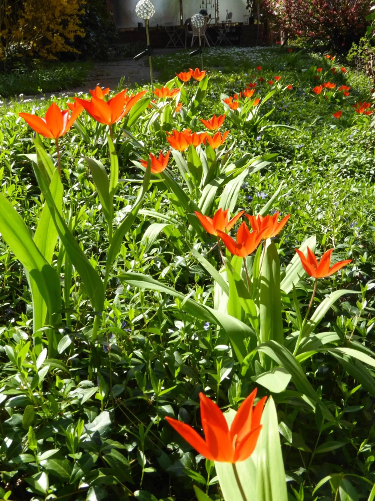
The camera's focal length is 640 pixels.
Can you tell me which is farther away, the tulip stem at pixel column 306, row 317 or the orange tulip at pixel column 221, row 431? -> The tulip stem.
